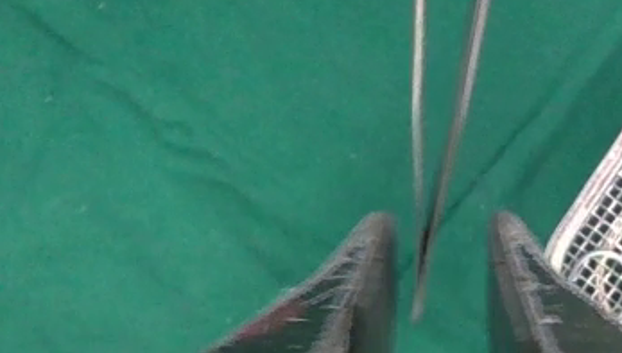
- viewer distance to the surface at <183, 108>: 35.8 centimetres
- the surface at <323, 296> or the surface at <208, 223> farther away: the surface at <208, 223>
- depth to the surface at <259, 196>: 34.4 centimetres
